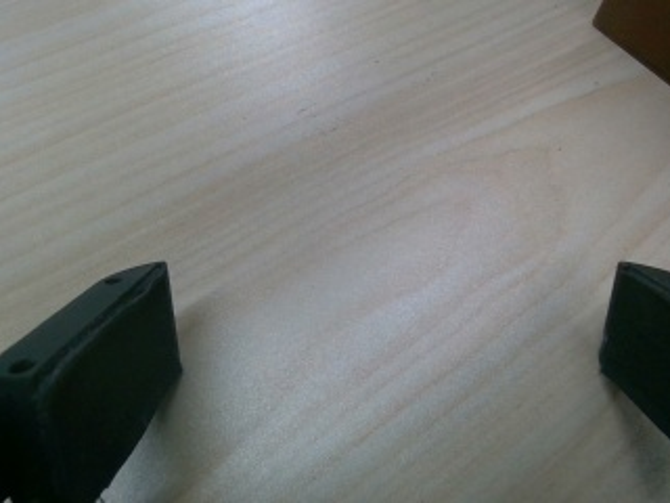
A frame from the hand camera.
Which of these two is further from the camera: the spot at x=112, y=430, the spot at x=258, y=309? the spot at x=258, y=309
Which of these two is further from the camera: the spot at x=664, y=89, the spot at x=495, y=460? the spot at x=664, y=89
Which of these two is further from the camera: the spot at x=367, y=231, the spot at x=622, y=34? the spot at x=622, y=34
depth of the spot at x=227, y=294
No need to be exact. 11 centimeters
